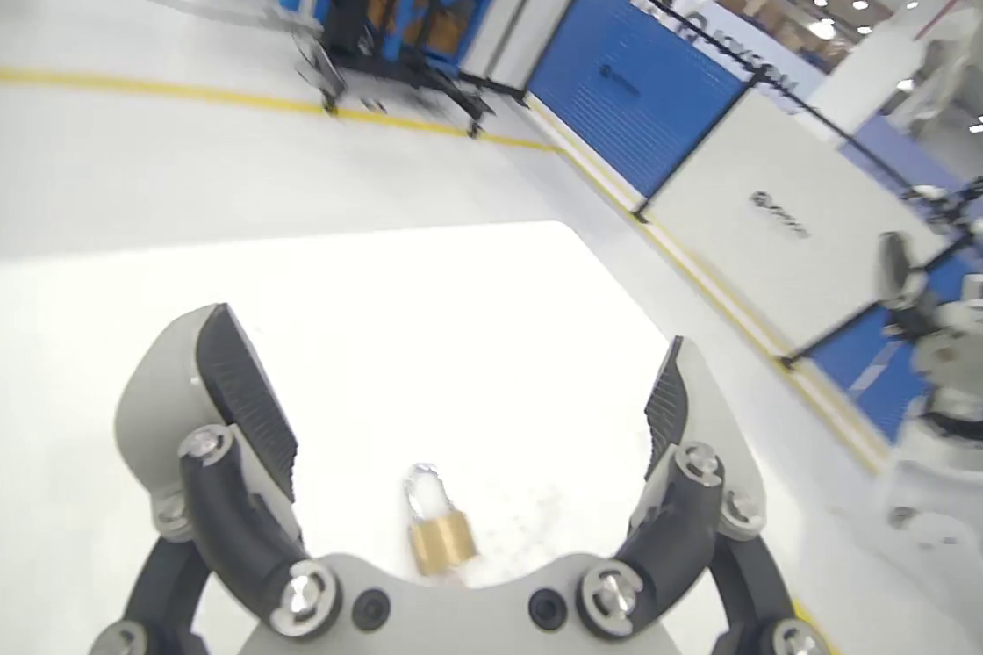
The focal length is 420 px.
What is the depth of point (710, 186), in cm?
260.3
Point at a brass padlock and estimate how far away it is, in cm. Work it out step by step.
Position in the image: (441, 540)
Edges: (418, 465), (450, 568)
Apparent size = √((450 - 418)² + (568 - 465)²) = 108 px
Physical size ≈ 7.8 cm
Distance = focal length · physical size / apparent size = 420 · 7.8 / 108 = 30.3 cm
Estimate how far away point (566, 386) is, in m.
0.477
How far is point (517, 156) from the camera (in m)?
2.641
